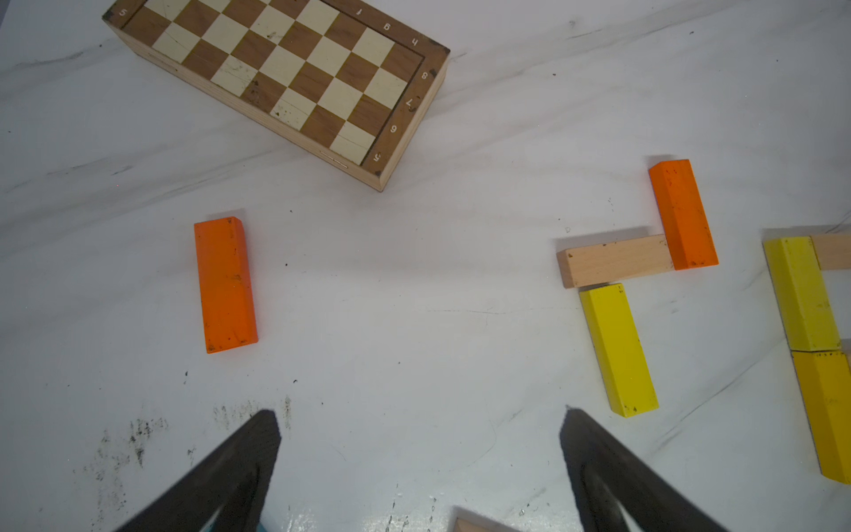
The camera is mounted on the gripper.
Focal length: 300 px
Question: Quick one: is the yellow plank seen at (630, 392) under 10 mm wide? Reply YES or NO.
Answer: NO

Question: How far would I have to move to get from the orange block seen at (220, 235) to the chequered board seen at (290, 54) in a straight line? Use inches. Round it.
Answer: It comes to 6 in.

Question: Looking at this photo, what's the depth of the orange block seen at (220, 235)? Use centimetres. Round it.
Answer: It's about 22 cm away.

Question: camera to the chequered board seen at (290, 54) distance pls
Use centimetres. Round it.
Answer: The chequered board seen at (290, 54) sits about 23 cm away.

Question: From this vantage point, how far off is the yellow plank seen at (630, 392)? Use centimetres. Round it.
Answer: Somewhere near 22 cm.

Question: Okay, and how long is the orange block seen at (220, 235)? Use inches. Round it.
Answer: Best guess, 3 in.

